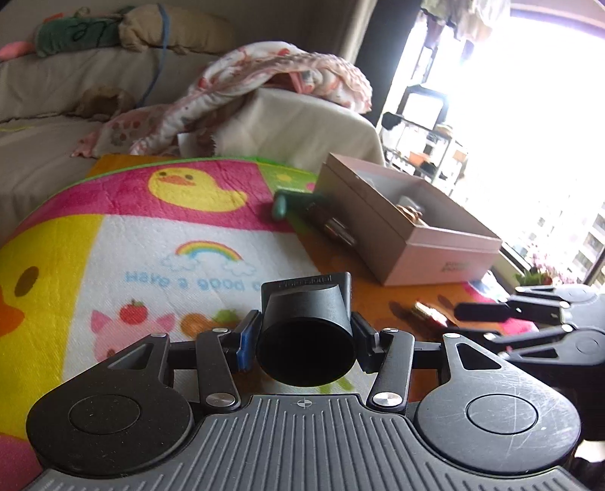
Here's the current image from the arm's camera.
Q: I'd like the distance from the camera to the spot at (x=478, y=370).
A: roughly 6.6 centimeters
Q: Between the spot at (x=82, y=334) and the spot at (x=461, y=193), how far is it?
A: roughly 267.4 centimeters
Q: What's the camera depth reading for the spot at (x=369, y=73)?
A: roughly 95.2 centimeters
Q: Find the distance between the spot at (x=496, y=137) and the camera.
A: roughly 192.9 centimeters
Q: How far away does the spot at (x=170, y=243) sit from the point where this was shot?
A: roughly 21.2 centimeters
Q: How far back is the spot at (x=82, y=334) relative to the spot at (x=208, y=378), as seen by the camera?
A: roughly 5.0 centimeters
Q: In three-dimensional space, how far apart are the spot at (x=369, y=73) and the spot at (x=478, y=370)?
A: roughly 117.2 centimeters
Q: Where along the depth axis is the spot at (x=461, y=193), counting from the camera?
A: roughly 222.6 centimeters
